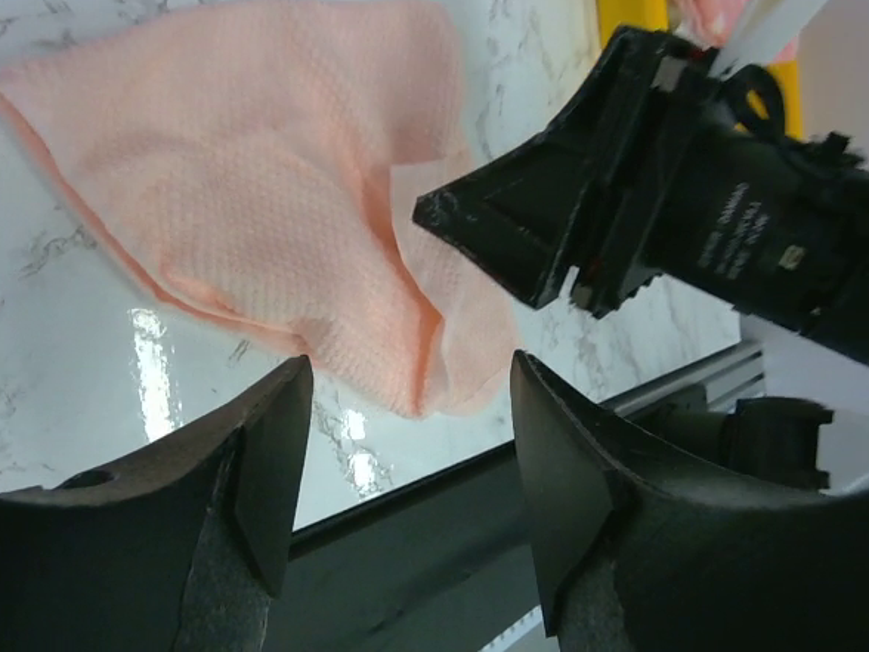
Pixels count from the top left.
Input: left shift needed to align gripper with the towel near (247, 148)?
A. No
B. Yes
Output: B
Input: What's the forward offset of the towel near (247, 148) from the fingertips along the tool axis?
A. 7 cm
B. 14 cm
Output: B
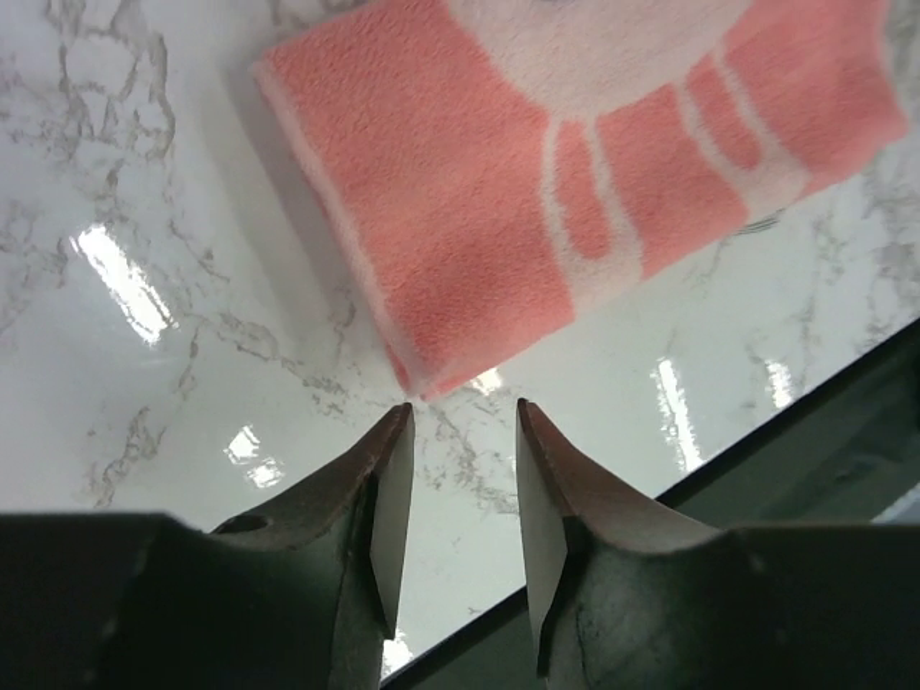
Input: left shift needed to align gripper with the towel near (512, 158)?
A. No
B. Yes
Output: A
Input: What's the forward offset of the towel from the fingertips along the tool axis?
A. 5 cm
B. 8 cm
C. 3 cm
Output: B
